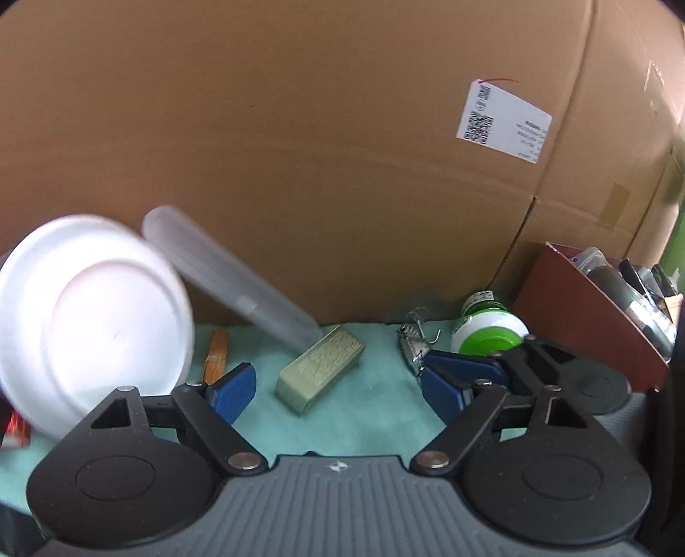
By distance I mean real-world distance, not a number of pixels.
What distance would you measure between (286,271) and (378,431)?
0.374 ft

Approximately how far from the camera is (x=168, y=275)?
0.415 ft

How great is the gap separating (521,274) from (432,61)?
205 millimetres

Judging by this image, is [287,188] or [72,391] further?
[287,188]

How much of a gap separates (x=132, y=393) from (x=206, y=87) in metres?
0.13

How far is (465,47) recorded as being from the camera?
12.7cm

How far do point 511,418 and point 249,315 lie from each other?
145 mm

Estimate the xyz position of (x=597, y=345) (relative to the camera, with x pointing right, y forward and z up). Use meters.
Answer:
(0.189, 0.171, -0.039)

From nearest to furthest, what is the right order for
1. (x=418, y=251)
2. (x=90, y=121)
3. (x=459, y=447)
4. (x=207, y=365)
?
(x=459, y=447), (x=90, y=121), (x=207, y=365), (x=418, y=251)

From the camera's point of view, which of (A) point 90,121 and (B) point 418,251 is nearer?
(A) point 90,121

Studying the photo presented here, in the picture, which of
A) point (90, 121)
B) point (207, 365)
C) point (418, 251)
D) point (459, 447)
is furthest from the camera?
point (418, 251)

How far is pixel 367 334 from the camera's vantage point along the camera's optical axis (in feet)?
0.79

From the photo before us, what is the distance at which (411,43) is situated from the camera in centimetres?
12.3

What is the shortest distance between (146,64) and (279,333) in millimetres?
171

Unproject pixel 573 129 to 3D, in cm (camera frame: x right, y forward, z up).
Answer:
(18.7, 17.5, 12.9)

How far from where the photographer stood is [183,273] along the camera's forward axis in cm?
15.1

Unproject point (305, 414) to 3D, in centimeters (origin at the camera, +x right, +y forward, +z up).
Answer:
(-1.9, 17.8, -7.3)

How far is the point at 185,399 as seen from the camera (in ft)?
0.28

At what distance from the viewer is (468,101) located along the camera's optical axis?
15.0 cm

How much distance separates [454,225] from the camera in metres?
0.21

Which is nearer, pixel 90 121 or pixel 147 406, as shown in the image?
pixel 147 406

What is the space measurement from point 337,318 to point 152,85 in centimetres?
19.8

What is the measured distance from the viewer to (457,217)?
20.7 centimetres
